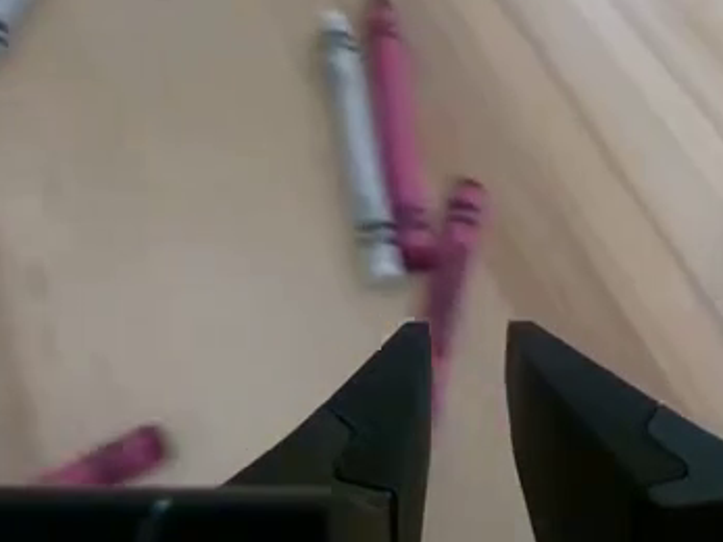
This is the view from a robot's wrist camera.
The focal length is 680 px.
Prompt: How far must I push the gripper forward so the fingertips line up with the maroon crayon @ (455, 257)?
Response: 61 mm.

